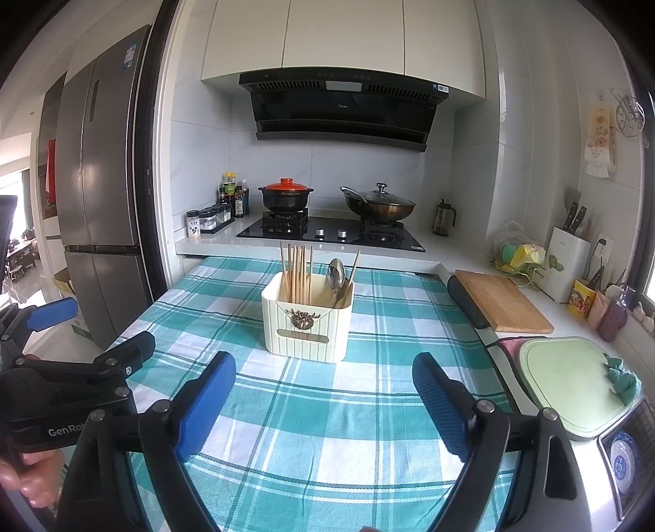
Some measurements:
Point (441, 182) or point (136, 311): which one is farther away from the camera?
Point (441, 182)
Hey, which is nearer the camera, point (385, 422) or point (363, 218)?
Point (385, 422)
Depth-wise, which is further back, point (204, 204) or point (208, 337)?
Point (204, 204)
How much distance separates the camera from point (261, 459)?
27.9 cm
